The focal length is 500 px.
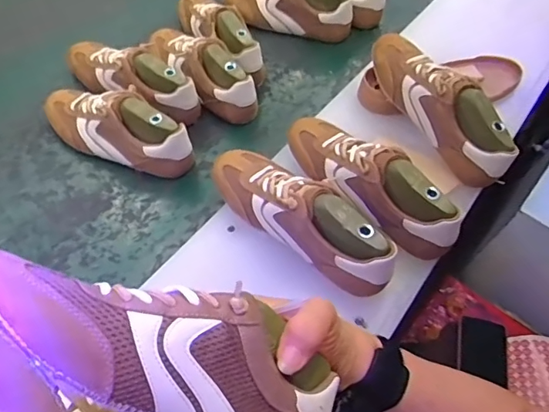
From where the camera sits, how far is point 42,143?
0.733 meters

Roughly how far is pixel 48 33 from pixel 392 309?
85.0 cm

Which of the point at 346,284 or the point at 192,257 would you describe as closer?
the point at 346,284

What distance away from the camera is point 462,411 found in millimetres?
401

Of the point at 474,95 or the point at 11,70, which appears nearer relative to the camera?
the point at 474,95

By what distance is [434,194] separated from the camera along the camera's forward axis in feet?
1.744

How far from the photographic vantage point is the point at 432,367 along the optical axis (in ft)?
1.373

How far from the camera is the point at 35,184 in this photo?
690 millimetres

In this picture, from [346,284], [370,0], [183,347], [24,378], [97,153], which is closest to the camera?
[24,378]

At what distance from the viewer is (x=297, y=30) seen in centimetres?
91.6

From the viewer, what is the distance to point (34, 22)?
0.992 meters

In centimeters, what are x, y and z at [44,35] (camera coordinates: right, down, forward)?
(-45.1, -33.3, 97.2)

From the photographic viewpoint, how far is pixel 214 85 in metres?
0.753

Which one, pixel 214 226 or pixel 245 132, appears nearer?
pixel 214 226

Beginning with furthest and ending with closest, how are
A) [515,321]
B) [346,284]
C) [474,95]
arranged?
[515,321] > [474,95] > [346,284]

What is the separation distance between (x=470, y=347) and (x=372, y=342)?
1.582ft

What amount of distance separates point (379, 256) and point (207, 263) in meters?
0.212

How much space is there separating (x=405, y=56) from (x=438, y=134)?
0.409 ft

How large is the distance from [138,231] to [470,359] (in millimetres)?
555

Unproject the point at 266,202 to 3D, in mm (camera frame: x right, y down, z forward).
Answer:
(-9, -4, 546)

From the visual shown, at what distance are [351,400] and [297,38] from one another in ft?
2.382

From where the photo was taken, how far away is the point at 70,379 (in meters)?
0.241

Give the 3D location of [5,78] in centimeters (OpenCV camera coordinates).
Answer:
(-46.2, -21.9, 85.2)
